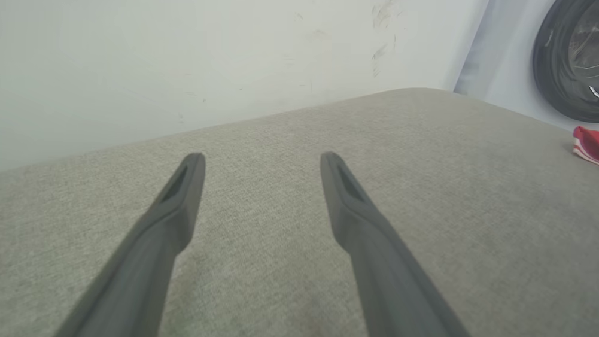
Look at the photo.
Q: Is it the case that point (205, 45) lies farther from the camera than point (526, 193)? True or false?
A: true
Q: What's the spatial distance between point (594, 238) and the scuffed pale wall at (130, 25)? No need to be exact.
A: 19 inches
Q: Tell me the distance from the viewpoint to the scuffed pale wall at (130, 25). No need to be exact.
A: 13 inches
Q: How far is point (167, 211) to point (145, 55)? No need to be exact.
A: 15 inches
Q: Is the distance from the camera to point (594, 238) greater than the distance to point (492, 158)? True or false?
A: false
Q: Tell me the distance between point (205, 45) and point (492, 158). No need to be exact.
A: 15 inches
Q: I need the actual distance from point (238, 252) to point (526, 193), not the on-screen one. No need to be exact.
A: 10 inches
